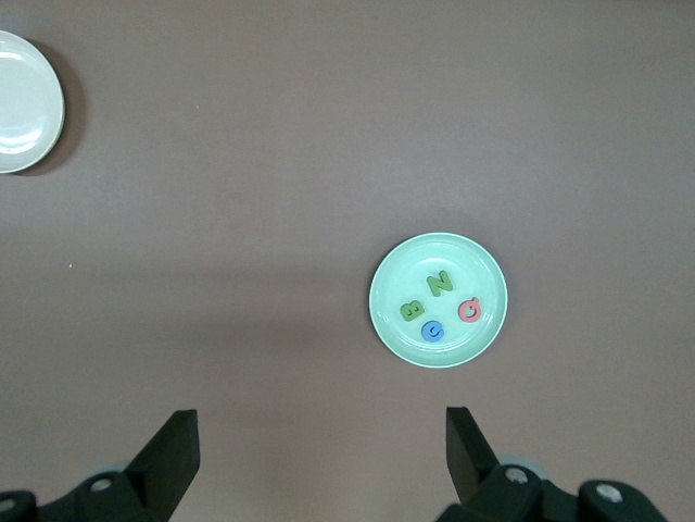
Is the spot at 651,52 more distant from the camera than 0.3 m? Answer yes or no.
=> Yes.
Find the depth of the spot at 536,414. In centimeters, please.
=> It's roughly 64.1 cm from the lens.
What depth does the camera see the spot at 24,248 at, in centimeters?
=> The camera is 64.3 cm from the spot at 24,248.
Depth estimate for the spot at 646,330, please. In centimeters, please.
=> The spot at 646,330 sits about 62.3 cm away.
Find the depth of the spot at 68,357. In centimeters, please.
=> Maybe 65.8 cm.
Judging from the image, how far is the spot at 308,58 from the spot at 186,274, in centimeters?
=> Estimated: 36.7 cm.
